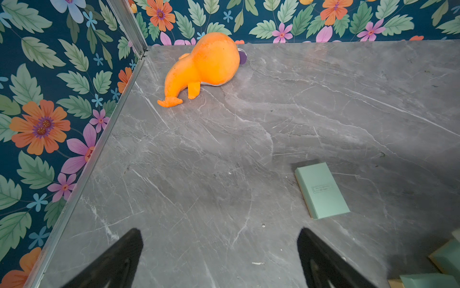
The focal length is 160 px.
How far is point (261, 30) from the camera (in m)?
0.482
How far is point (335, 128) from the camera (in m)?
0.343
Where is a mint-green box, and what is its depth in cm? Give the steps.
Pixel: (323, 197)
Endpoints: (303, 197), (336, 184)
Span in the image = sqrt((336 - 303)^2 + (197 - 184)^2) = 35 px
Physical span: about 5.6 cm
Depth = focal length * physical span / span in the image = 160 * 5.6 / 35 = 25.6 cm
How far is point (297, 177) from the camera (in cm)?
29.3
